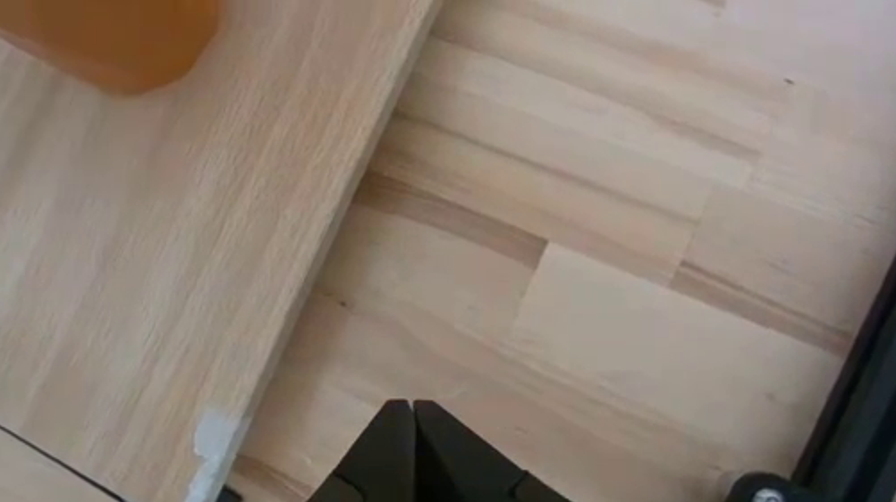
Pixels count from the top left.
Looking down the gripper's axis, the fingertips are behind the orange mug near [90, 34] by 10.4 cm.
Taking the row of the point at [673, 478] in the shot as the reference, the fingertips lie above it.
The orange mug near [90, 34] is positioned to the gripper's left.
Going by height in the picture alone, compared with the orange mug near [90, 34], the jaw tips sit lower.
